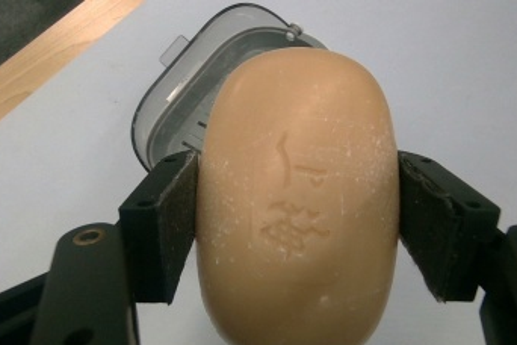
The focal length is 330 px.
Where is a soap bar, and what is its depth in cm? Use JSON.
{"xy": [297, 214], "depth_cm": 7.5}
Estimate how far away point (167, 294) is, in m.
0.075
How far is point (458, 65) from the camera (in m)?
0.250
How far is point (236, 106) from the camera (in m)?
0.085
